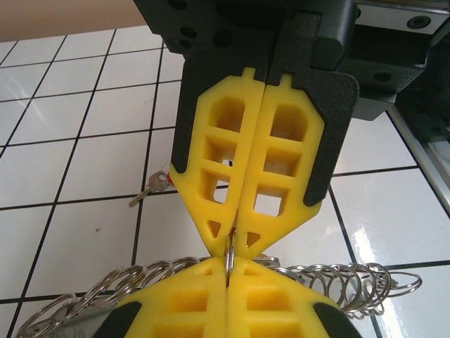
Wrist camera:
* **left or right the tile near <394, 217>:** right
* **axial distance tip to the tile near <394, 217>:** 14.8 centimetres
